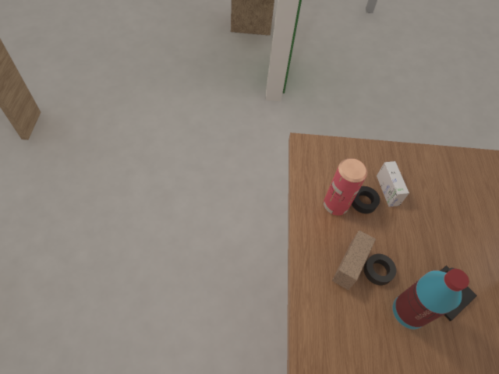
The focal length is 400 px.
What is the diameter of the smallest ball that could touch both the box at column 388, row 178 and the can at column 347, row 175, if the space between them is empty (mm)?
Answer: 85
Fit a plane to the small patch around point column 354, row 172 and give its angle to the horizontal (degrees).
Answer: 0
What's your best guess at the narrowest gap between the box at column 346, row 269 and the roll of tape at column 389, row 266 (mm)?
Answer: 7
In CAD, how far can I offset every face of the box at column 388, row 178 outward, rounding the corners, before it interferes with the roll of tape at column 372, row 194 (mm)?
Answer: 21
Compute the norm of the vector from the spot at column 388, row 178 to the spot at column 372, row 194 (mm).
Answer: 46
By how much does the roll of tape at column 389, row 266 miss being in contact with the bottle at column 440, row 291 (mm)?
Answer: 28
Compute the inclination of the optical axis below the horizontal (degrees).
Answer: 58
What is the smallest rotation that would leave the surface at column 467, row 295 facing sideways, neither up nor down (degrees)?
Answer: 90
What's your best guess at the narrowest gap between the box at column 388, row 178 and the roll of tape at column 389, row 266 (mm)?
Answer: 122
